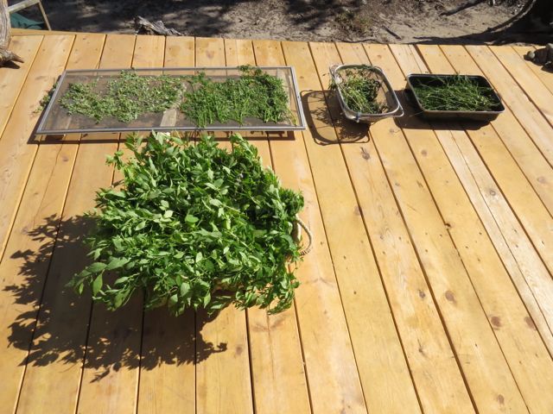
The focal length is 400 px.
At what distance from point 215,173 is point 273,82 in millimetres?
1136

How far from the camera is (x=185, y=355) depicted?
4.58ft

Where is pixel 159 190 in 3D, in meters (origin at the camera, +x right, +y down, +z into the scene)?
(-0.37, -0.05, 1.29)

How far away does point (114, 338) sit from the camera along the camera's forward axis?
4.65 ft

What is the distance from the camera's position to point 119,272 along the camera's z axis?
1253mm

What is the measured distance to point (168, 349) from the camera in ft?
4.61

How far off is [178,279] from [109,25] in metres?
4.28

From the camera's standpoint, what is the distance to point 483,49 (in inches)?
115

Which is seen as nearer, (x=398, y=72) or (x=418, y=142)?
(x=418, y=142)

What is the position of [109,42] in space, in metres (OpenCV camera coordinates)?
(-1.09, -1.07, 2.64)

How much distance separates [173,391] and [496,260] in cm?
142

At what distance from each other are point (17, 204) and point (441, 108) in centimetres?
220

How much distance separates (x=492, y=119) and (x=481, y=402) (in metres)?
1.62

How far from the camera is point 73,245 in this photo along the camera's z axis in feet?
5.37

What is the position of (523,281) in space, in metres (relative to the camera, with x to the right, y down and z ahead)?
(1.04, 0.31, 1.71)

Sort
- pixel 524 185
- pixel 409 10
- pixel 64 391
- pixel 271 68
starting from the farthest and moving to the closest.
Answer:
pixel 409 10 → pixel 271 68 → pixel 524 185 → pixel 64 391

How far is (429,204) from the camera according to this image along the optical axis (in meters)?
1.94

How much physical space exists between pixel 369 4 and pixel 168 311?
4.89m

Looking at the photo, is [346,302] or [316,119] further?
[316,119]

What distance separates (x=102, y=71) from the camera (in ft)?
7.70

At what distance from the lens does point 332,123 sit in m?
2.27

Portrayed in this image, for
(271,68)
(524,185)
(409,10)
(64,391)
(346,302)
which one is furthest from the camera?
(409,10)

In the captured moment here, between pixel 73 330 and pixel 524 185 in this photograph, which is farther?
pixel 524 185
